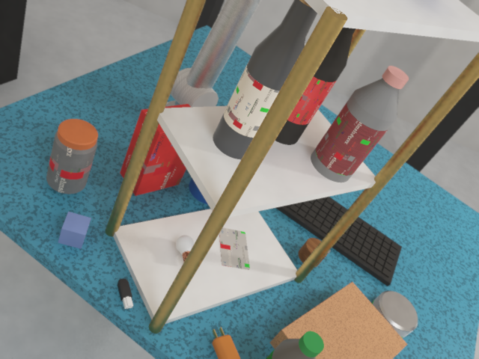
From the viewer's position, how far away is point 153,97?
0.631 m

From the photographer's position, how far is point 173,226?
0.866 metres

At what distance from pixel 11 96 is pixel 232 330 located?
5.679 feet

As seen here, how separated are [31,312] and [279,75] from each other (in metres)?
1.263

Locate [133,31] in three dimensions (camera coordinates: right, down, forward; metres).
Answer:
(-0.619, -0.868, 2.856)

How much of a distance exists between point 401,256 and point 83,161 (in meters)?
0.707

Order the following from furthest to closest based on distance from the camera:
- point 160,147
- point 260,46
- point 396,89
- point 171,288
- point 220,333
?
1. point 160,147
2. point 220,333
3. point 171,288
4. point 396,89
5. point 260,46

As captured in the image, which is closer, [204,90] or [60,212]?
[60,212]

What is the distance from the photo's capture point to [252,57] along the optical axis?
569 mm

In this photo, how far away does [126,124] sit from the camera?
1.022m

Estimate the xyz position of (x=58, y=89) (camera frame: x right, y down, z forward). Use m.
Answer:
(-0.376, -0.187, 1.014)

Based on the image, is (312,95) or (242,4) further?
(242,4)

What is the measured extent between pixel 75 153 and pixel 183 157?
0.807 ft

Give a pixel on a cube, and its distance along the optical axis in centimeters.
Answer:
(74,229), 74.9 centimeters

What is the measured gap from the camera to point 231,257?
34.18 inches

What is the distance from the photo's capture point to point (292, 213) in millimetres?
1015

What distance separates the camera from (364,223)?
1.085 meters

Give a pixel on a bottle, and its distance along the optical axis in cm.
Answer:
(359, 126), 63.4 cm

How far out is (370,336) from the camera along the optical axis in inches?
32.56
